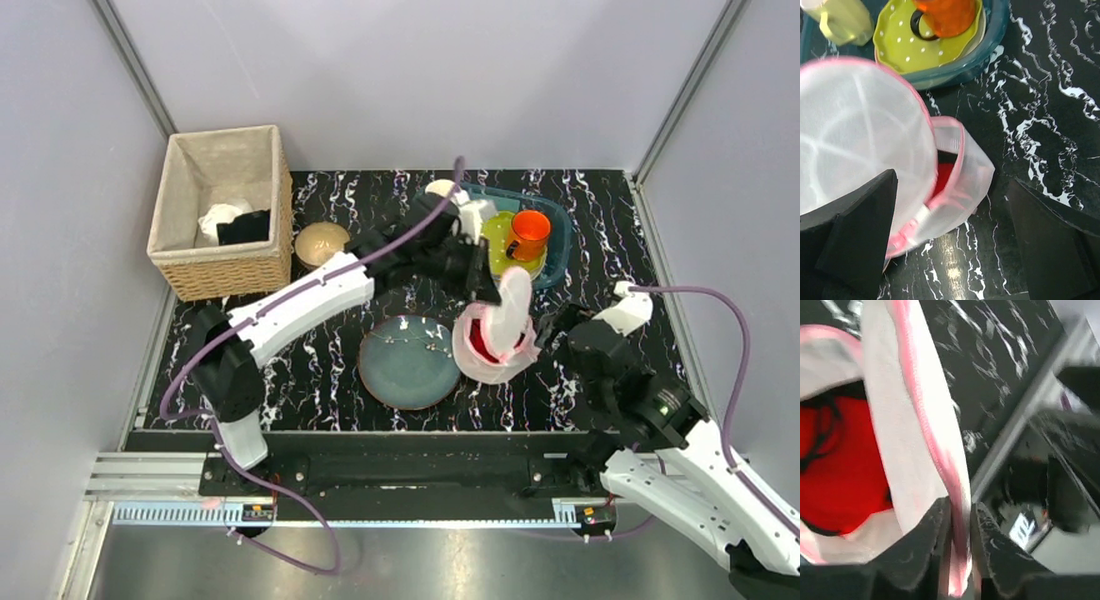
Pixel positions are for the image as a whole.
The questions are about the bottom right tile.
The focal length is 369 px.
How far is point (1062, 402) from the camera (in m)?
0.583
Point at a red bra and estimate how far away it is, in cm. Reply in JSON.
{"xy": [821, 467], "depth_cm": 27.1}
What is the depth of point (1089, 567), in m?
0.657
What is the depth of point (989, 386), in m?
0.480
